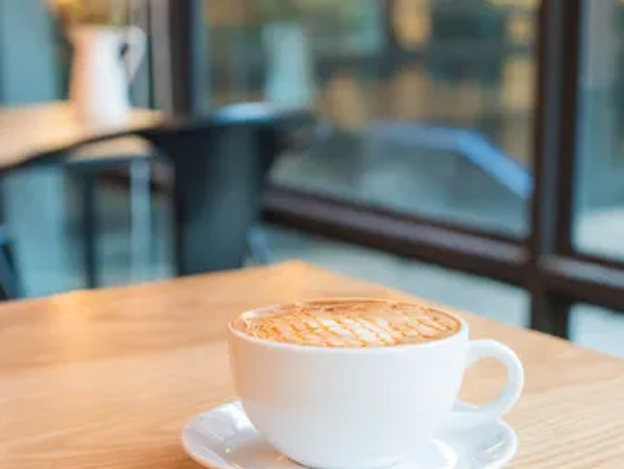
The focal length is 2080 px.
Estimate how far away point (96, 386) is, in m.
1.069
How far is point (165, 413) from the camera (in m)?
1.037
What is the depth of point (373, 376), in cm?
94.3
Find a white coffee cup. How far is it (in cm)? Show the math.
Location: (363, 395)
Opposite edges: (243, 402), (522, 388)
Size in pixels = sqrt((522 - 243)**2 + (402 - 388)**2) = 279 px
True size ~ 12.8 cm
Depth = focal length * true size / size in pixels = 2080 * 12.8 / 279 = 95.4 cm
